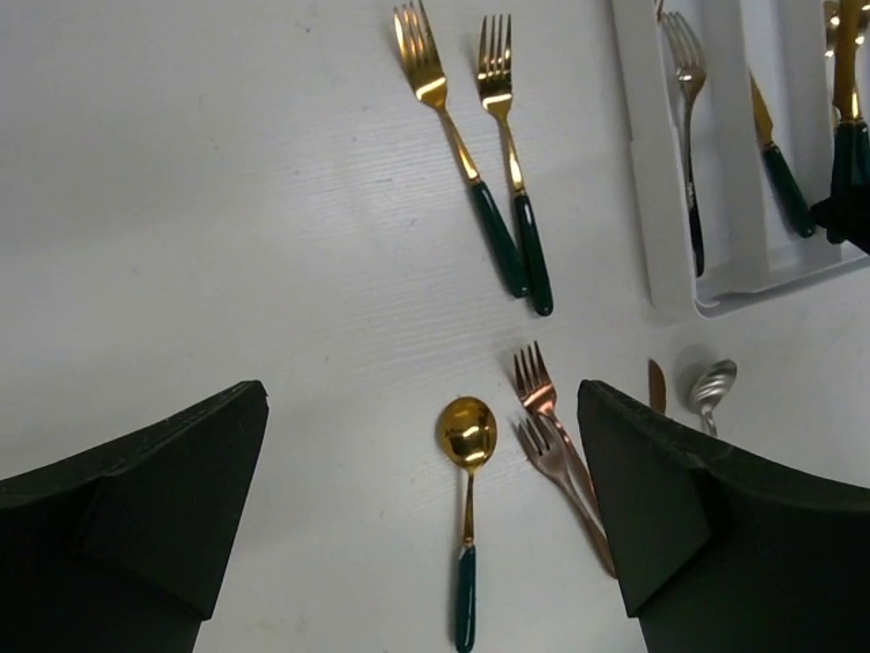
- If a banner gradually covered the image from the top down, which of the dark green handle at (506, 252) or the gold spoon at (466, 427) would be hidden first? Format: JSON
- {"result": "the dark green handle"}
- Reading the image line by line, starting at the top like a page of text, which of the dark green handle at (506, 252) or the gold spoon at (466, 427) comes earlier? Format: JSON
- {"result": "the dark green handle"}
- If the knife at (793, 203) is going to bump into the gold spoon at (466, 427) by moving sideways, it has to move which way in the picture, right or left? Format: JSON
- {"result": "left"}
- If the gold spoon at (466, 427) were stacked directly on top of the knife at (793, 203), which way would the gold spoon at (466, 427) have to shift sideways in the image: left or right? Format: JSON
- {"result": "right"}
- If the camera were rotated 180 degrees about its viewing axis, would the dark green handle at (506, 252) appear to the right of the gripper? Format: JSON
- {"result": "no"}
